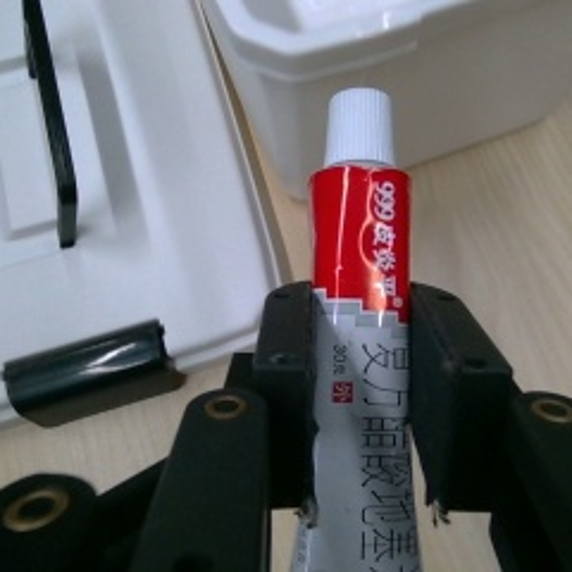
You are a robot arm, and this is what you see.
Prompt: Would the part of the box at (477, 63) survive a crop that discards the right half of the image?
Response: No.

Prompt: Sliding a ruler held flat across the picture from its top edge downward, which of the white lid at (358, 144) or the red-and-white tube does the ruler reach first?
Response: The white lid.

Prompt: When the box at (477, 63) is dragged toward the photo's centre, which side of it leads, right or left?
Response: Left.

